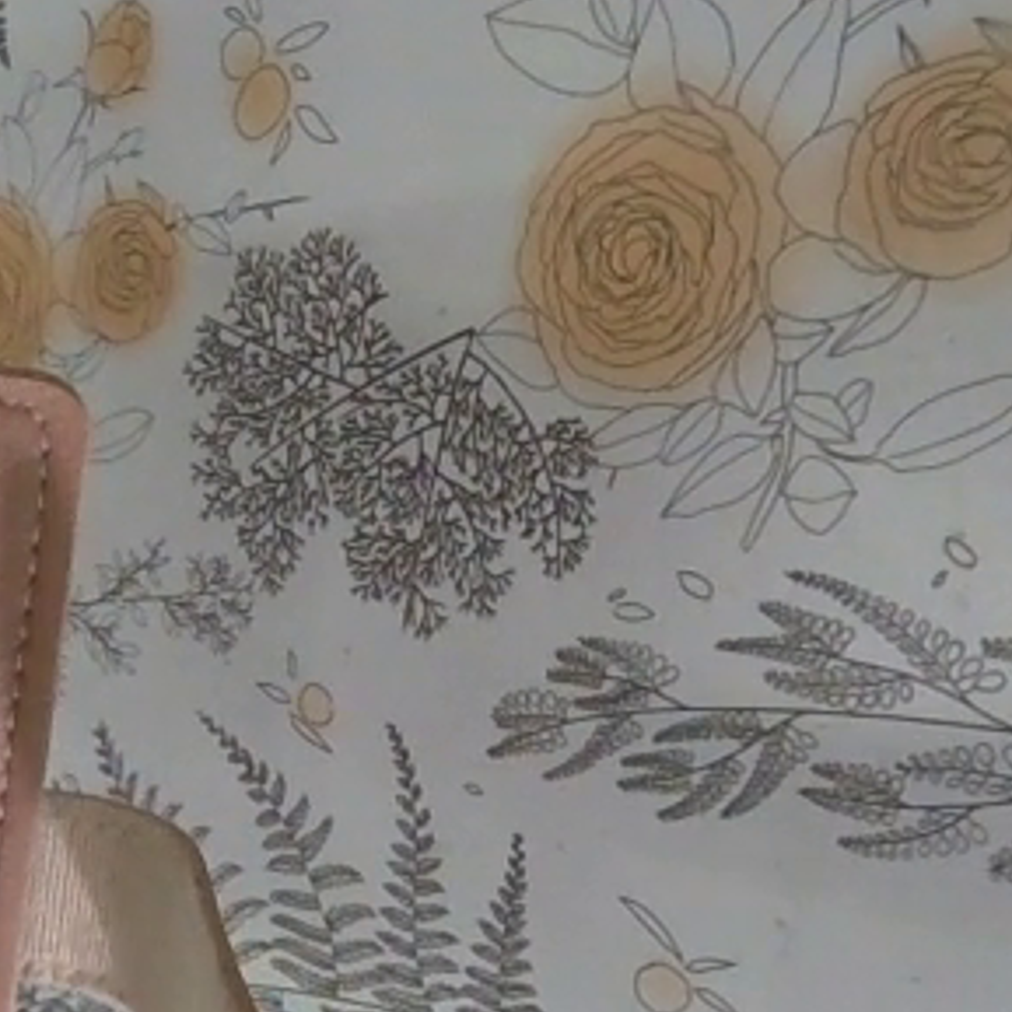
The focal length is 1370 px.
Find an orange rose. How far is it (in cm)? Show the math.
Location: (656, 225)
Opposite edges: (651, 110), (651, 390)
Apparent size = 390 - 110 = 280 px
Actual size ≈ 3.8 cm
Depth = focal length × actual size / apparent size = 1370 × 3.8 / 280 = 18.6 cm
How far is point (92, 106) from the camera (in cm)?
25.8
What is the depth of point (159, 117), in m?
0.247
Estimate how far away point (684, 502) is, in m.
0.187
